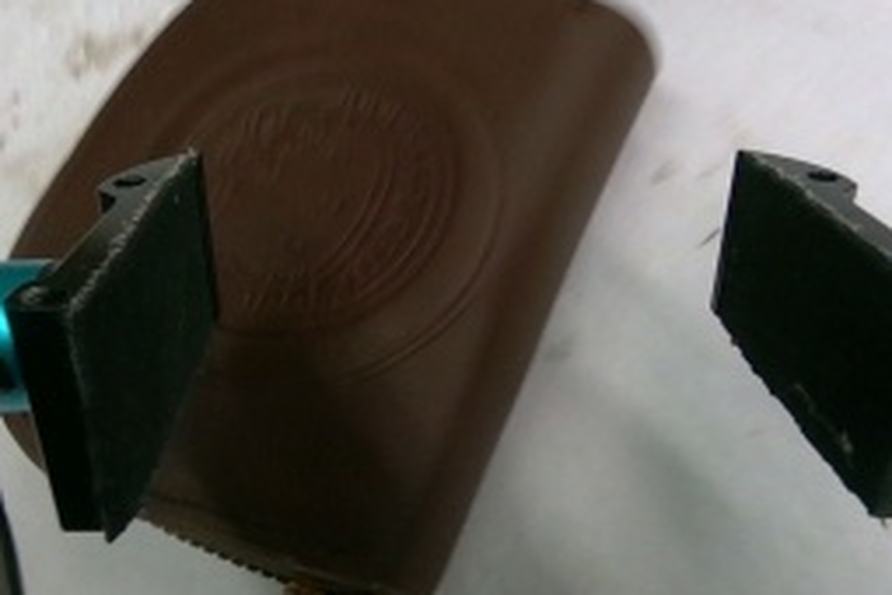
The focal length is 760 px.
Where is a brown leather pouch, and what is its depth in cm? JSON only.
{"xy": [397, 92], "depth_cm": 12.4}
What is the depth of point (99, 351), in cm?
7.2
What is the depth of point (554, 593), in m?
0.107
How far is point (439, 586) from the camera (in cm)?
10.2
